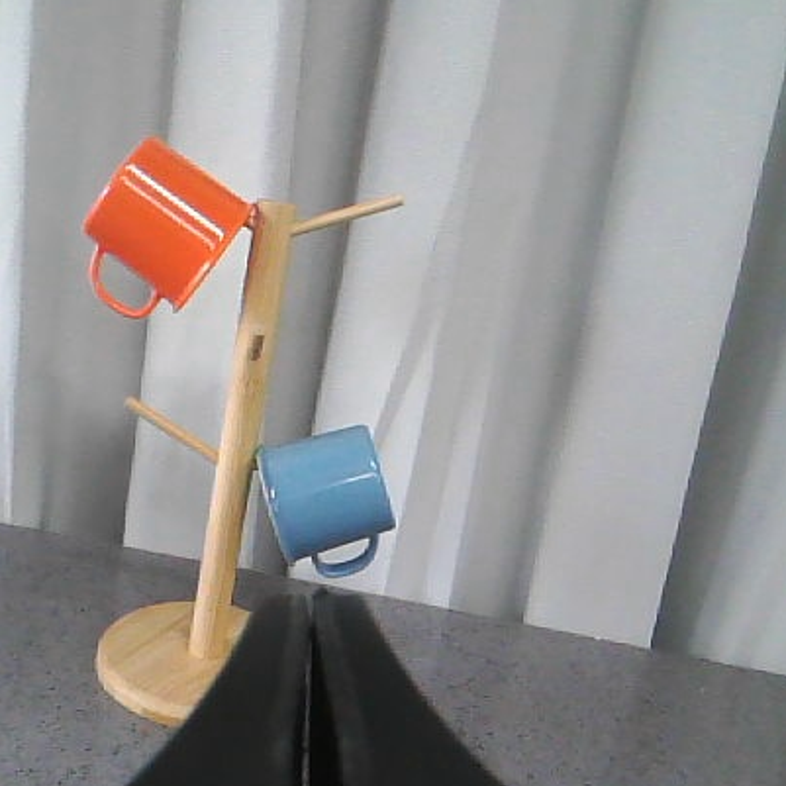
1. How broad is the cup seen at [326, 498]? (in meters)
About 0.066 m across.
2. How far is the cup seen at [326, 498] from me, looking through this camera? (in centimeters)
The camera is 54.7 cm from the cup seen at [326, 498].
